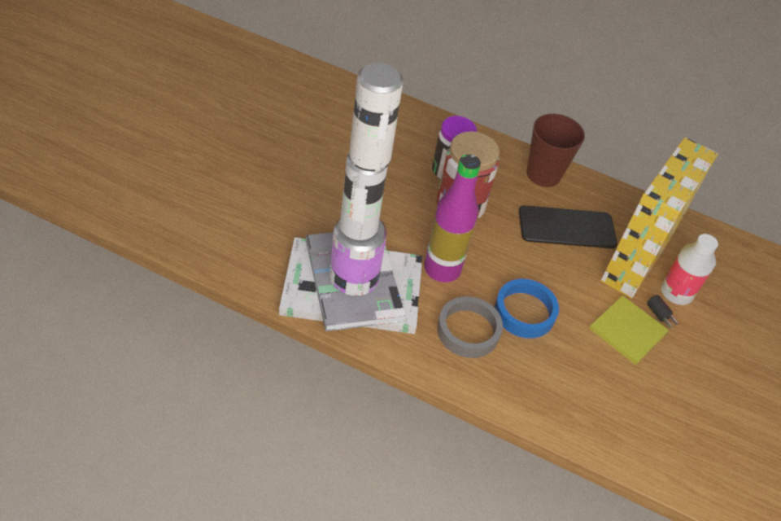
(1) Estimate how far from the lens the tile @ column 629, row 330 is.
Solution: It's about 1.29 m away.
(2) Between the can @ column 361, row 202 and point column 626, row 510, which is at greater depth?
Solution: I'd go with point column 626, row 510.
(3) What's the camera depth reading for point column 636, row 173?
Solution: About 2.54 m from the camera.
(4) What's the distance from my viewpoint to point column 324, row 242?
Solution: Maybe 1.30 m.
